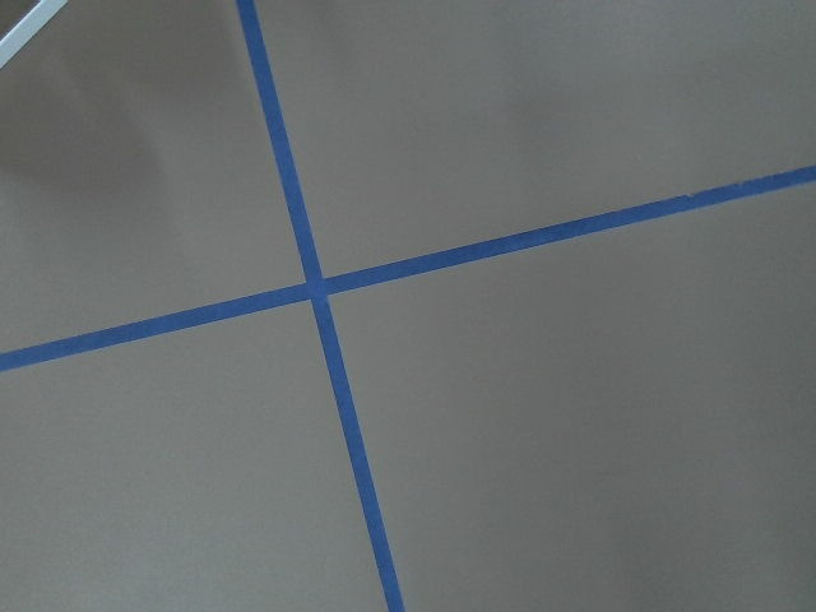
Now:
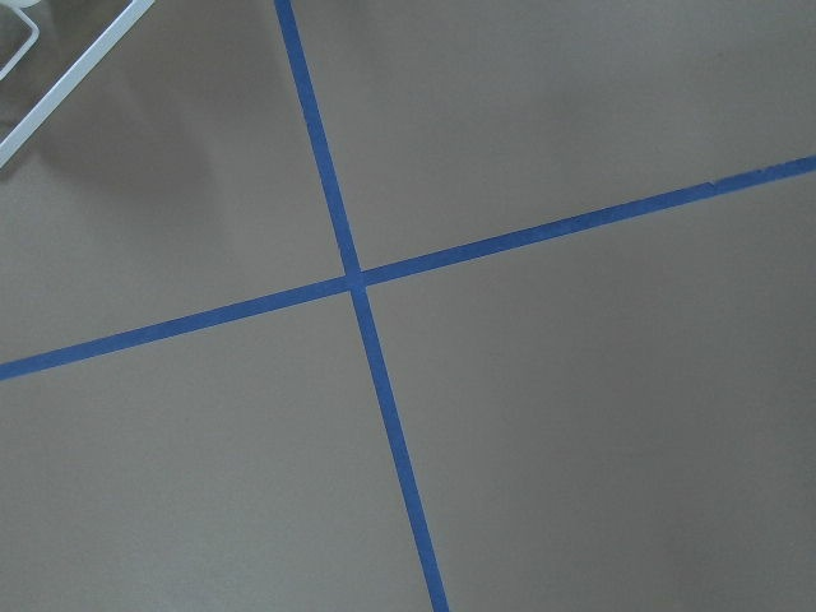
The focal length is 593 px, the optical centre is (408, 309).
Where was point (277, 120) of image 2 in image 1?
[233, 112]
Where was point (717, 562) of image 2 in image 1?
[678, 579]
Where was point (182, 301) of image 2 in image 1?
[126, 307]
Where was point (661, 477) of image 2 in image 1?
[627, 495]
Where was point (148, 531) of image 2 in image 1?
[87, 553]
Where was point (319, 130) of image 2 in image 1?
[279, 125]
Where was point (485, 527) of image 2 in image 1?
[447, 546]
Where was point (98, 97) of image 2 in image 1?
[30, 78]
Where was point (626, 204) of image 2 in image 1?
[602, 215]
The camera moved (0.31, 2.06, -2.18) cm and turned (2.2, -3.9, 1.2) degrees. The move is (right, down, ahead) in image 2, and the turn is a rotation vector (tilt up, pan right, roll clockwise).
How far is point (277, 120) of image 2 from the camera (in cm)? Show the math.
In image 1: (233, 112)
Lens distortion: small
With the camera's turn undone = (233, 112) rotated by (-2.2, 3.9, -1.2) degrees = (274, 143)
Parallax in y = 143 - 120 = 23 px
Pixels from centre = 143 - 309 = -166 px
Depth = (focal length * move down - pixels from centre * move ahead) / parallax = (593 * 2.06 - (-166) * (-2.18)) / 23 = (1221.58 - 361.88) / 23 = 859.7 / 23 = 37.4 cm
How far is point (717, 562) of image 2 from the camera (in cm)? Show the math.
In image 1: (678, 579)
Lens distortion: small
With the camera's turn undone = (678, 579) rotated by (-2.2, 3.9, -1.2) degrees = (740, 611)
Parallax in y = 611 - 562 = 49 px
Pixels from centre = 611 - 309 = 302 px
Depth = (focal length * move down - pixels from centre * move ahead) / parallax = (593 * 2.06 - 302 * (-2.18)) / 49 = (1221.58 - (-658.36)) / 49 = 1879.94 / 49 = 38.4 cm
